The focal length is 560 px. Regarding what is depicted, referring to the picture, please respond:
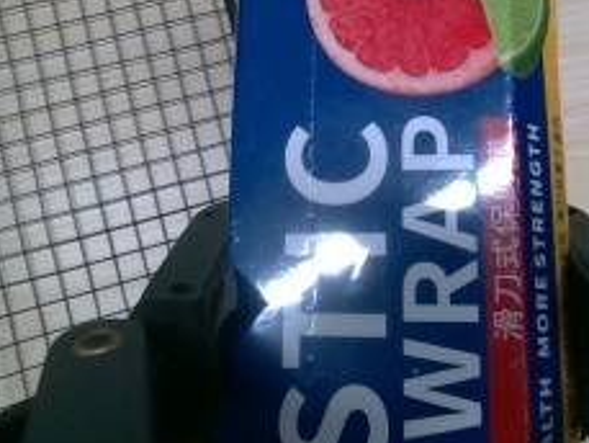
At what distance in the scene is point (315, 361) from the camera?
6.8cm

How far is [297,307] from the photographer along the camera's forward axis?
0.07m

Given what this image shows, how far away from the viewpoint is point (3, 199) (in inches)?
10.43

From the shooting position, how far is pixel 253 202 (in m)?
0.07

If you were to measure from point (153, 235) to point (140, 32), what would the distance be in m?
0.10

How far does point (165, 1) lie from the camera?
0.28 meters

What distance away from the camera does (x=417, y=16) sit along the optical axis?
7.1cm

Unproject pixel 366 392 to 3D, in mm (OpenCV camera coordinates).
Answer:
(9, 20, 67)

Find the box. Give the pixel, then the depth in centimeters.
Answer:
(392,153), 7.0 centimeters

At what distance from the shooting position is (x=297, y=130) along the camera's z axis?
0.233 ft

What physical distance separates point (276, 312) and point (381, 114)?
2.8cm

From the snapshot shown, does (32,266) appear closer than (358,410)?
No

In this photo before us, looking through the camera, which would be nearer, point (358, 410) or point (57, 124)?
point (358, 410)

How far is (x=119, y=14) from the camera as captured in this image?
0.901 feet

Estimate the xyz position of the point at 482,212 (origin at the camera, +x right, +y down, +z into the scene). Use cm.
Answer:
(2.3, -0.1, 6.8)

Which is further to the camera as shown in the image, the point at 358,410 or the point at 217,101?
the point at 217,101

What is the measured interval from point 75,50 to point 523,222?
25.8 centimetres
